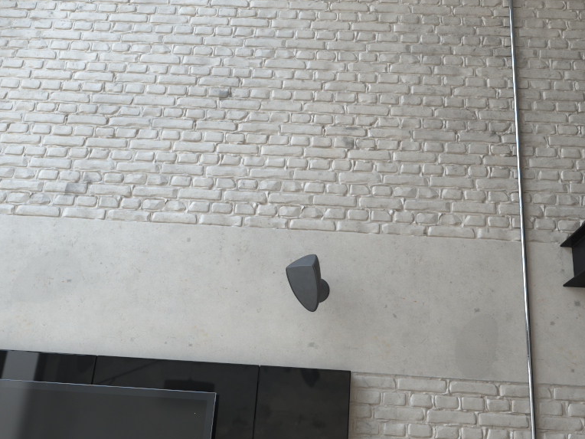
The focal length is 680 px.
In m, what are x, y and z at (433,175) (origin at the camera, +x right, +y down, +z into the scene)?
(0.84, -0.26, 4.02)

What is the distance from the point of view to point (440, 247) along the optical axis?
3.87 meters

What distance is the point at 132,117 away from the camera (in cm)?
427

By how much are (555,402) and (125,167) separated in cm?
278

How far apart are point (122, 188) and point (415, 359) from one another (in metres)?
1.98

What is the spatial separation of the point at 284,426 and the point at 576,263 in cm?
182

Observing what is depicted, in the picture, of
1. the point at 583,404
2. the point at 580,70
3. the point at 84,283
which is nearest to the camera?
the point at 583,404

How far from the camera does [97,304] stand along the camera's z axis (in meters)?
3.89

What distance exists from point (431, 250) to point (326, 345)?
0.80 metres

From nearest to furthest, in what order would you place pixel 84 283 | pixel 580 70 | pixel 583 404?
pixel 583 404
pixel 84 283
pixel 580 70

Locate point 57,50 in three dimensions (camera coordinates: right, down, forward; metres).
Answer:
(-1.54, -1.11, 4.46)

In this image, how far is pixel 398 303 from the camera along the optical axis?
3789 millimetres

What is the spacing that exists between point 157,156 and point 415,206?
1.59m

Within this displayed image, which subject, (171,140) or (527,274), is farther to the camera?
(171,140)

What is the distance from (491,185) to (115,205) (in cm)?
224

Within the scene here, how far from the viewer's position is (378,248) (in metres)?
3.90

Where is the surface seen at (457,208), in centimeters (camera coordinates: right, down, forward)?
(97, -6, 394)

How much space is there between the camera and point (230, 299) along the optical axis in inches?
152

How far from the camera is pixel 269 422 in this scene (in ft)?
11.6

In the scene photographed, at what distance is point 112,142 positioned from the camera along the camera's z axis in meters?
4.21

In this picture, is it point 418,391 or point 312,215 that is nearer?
point 418,391

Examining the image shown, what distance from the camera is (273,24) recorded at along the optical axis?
4.42 m

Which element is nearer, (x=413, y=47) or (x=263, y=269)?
(x=263, y=269)
